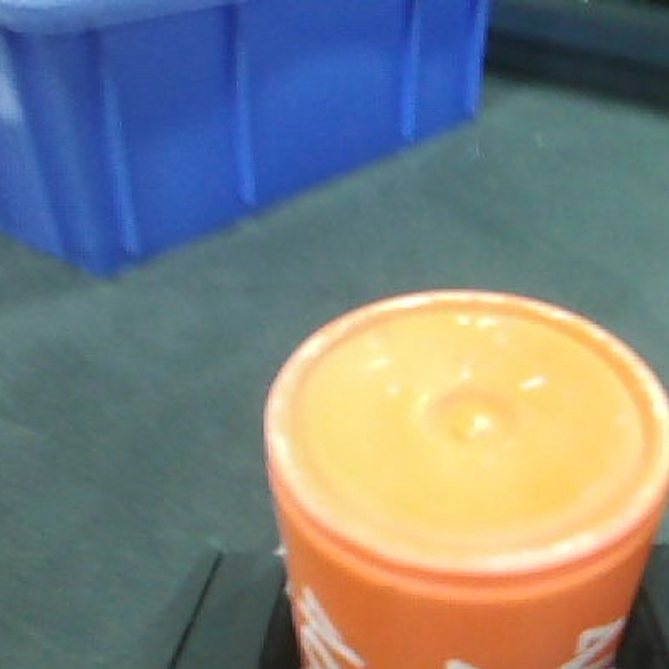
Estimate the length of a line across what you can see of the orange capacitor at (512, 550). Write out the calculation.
Actual size ≈ 3.7 cm
Edge pixels: (282, 550), (651, 550)
Size in the image = 651 - 282 = 369 px
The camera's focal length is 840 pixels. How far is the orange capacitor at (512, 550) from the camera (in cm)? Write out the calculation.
Depth = focal length · actual size / size in the image = 840 · 3.7 / 369 = 8.4 cm
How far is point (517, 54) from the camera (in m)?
0.92
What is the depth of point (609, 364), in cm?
9.5
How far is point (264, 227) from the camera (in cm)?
59.5
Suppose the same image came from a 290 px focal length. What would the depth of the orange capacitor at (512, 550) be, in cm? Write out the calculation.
Depth = focal length · actual size / size in the image = 290 · 3.7 / 369 = 2.9 cm
